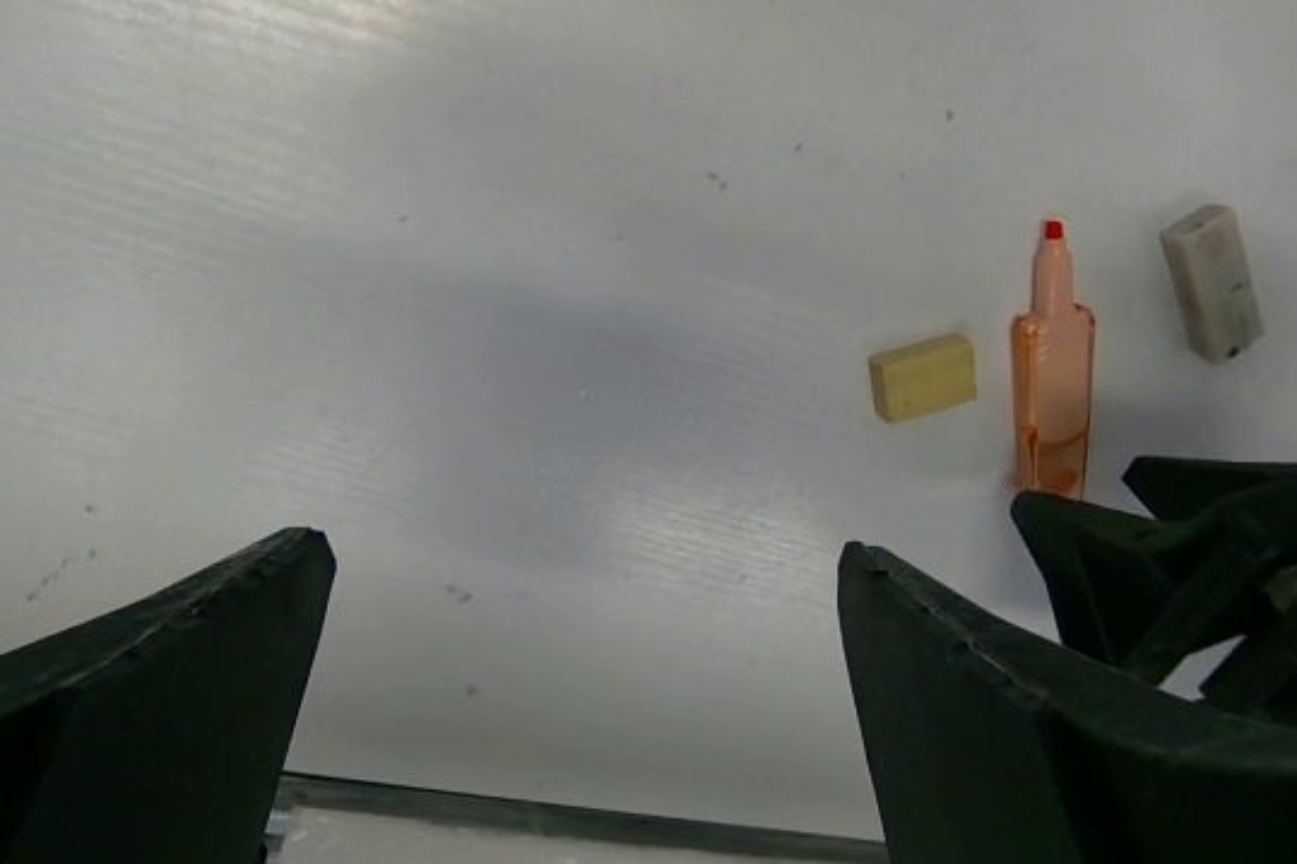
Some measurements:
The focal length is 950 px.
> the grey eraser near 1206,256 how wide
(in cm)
2.4 centimeters
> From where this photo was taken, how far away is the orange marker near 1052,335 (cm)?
32.0 centimeters
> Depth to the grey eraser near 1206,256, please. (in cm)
32.0 centimeters
